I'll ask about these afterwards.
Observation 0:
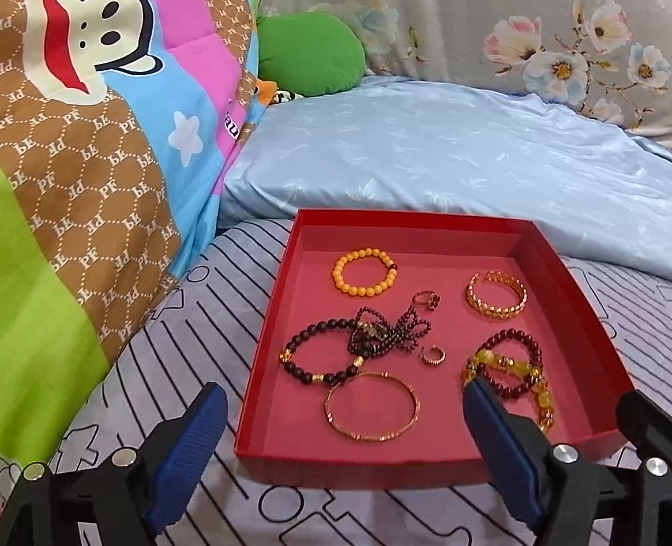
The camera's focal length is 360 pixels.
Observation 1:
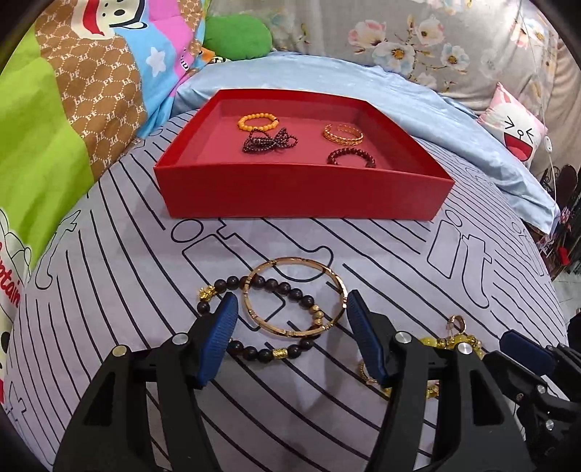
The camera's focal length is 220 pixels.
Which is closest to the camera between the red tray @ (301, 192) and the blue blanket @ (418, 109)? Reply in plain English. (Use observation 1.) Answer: The red tray is closest.
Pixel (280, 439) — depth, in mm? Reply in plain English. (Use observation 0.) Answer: Looks like 199 mm.
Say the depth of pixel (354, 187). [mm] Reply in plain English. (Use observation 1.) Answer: About 149 mm.
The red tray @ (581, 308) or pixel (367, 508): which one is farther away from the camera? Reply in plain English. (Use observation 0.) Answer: The red tray @ (581, 308).
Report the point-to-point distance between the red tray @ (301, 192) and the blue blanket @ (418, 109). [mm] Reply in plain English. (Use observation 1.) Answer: Roughly 495 mm.
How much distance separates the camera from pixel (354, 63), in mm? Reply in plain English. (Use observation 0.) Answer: Roughly 875 mm.
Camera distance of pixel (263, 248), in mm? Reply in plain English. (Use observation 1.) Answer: The depth is 151 mm.
